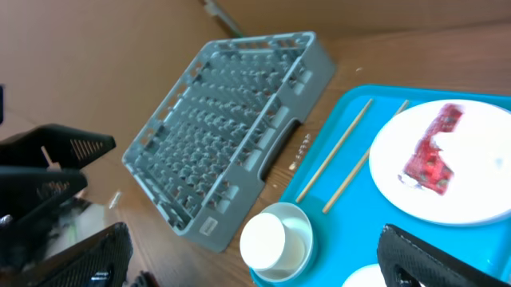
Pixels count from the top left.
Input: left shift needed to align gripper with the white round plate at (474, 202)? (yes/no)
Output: no
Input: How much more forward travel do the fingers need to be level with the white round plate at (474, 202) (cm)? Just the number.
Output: 18.3
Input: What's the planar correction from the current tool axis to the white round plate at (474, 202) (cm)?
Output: right 26.7 / down 12.5
